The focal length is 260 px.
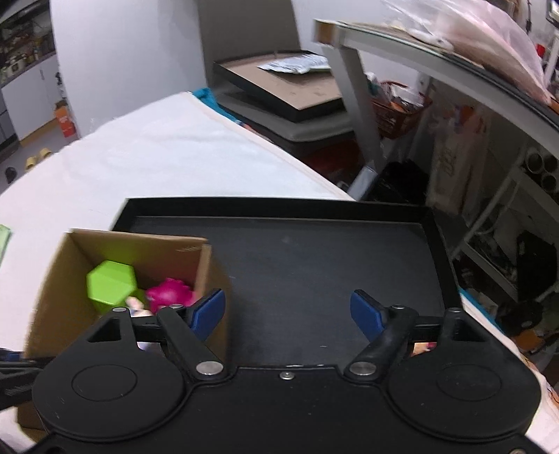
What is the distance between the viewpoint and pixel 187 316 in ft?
0.304

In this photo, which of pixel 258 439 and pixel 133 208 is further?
pixel 133 208

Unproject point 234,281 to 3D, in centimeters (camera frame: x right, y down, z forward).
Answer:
(-5.4, 5.4, 26.4)

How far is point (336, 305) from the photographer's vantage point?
0.250 metres

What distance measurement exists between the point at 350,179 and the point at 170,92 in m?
1.268

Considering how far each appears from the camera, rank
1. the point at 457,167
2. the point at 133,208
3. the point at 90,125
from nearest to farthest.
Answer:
the point at 133,208 → the point at 457,167 → the point at 90,125

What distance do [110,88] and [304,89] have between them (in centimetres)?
117.7

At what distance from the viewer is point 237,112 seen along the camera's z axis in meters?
0.577

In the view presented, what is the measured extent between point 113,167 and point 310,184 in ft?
1.178

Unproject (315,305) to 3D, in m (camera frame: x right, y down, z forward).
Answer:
(0.028, 0.075, 0.250)

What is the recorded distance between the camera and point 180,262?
7.87 inches

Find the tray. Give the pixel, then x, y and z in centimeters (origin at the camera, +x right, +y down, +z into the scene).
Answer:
(314, 265), at (3.0, 3.9, 27.8)

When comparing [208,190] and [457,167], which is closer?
[208,190]

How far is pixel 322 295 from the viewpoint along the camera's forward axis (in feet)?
0.843

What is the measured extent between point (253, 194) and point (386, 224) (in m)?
0.178

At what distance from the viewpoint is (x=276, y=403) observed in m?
0.046

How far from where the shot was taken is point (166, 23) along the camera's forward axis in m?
0.998

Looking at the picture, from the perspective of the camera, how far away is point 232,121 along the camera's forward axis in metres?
0.472
